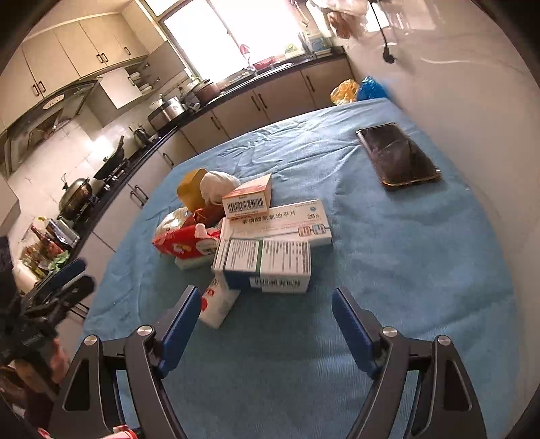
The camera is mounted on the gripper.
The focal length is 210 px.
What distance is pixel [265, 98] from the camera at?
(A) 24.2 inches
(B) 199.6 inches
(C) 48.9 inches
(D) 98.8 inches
(C)
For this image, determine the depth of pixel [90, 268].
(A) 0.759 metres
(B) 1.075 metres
(A)
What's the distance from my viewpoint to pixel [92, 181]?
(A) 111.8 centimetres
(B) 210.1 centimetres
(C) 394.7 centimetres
(A)
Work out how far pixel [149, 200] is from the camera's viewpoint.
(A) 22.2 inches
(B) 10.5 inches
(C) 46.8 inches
(A)
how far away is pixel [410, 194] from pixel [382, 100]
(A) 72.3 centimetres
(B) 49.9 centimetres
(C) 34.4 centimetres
(C)
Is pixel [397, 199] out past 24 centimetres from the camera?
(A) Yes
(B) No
(B)
